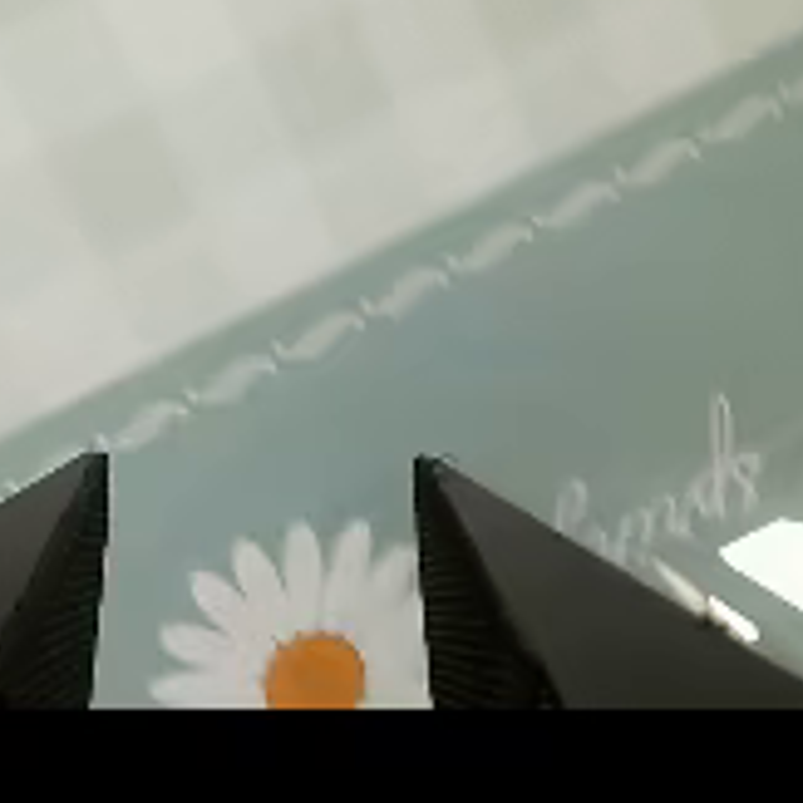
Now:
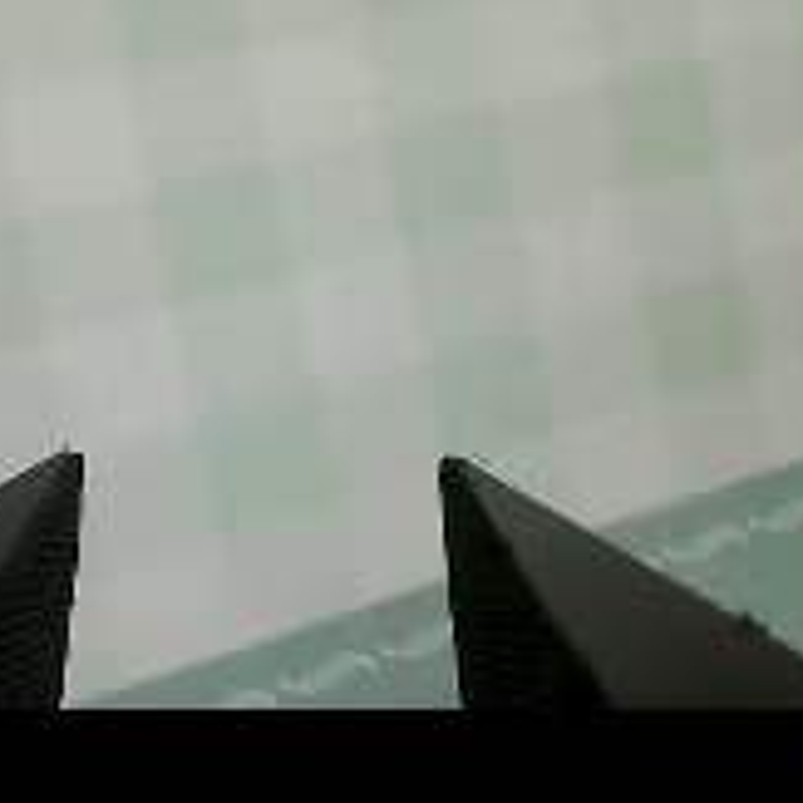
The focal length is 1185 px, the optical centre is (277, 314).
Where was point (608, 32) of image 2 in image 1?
out of view
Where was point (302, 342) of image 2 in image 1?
[128, 61]
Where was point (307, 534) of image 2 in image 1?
[166, 242]
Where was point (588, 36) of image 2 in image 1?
out of view
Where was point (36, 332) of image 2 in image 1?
out of view
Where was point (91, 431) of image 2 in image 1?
out of view
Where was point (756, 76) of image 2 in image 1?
out of view
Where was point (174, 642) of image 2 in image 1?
[58, 356]
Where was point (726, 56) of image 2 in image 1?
out of view
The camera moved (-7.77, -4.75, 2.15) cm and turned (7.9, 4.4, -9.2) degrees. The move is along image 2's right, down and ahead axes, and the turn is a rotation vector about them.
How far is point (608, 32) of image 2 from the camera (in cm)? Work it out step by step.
In image 1: out of view, so can't triangulate
Depth by eye ≈ 39.9 cm
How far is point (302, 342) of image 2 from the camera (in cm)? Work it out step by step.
In image 1: (128, 61)
Lens distortion: small
With the camera's turn undone = (128, 61) rotated by (-7.9, -4.4, 9.2) degrees = (68, 198)
Shift in x = 68 - 302 = -234 px
Pixels from centre = 68 - 277 = -209 px
Depth = (focal length * move right - pixels from centre * move ahead) / shift = (1185 * (-7.77) - (-209) * 2.15) / (-234) = (-9207.45 - (-449.35)) / (-234) = -8758.1 / (-234) = 37.4 cm
